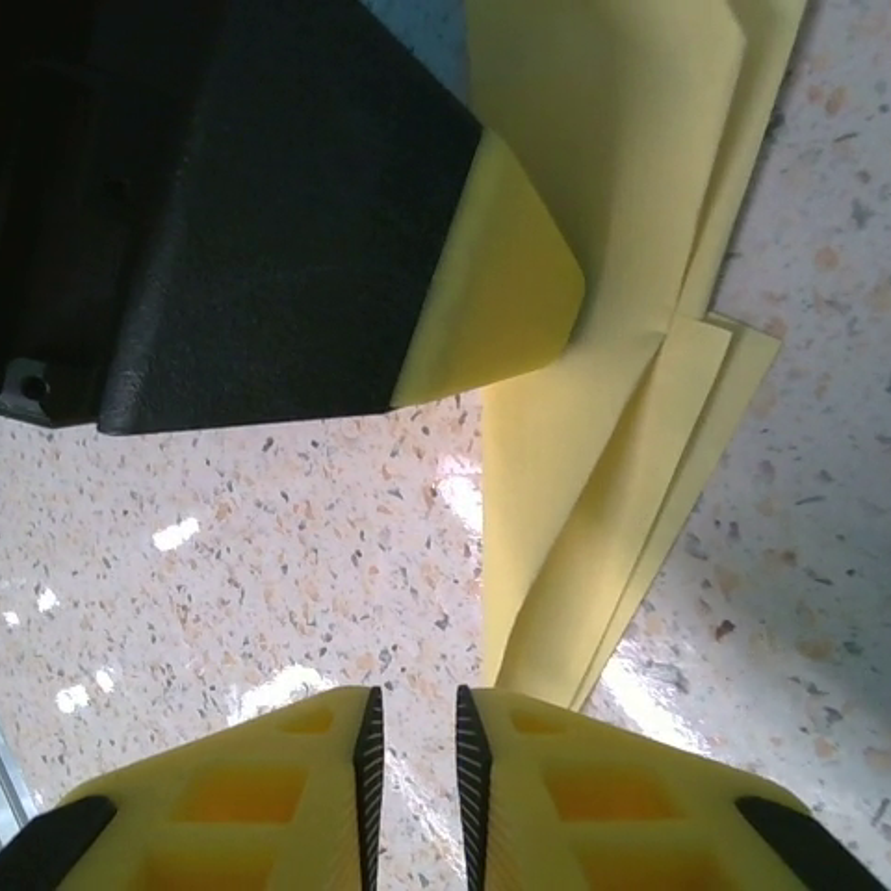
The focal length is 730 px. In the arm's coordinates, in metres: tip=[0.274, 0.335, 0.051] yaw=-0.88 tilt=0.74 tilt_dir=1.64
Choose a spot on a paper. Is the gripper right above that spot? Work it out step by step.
Paper: pixel (632, 106)
Spot straight below the gripper: (563, 638)
Gap right in the image ≈ 0.013 m
Gap up in the image ≈ 0.086 m
Image right, in the arm's axes = (cos(yaw), sin(yaw)) = (cos(-0.88), sin(-0.88)) = (0.637, -0.771)
Image up, in the arm's axes = (-sin(yaw), cos(yaw)) = (0.771, 0.637)
Move = gap right * image right + gap up * image up = 0.013 * (0.637, -0.771) + 0.086 * (0.771, 0.637) = (0.075, 0.045) m
Goal = tip + move = (0.274, 0.335) + (0.075, 0.045) = (0.349, 0.380) m
Distance to move = sqrt(0.075^2 + 0.045^2) = 0.087 m
Lined up (within 0.02 m)? 0.087 >= 0.02, so no
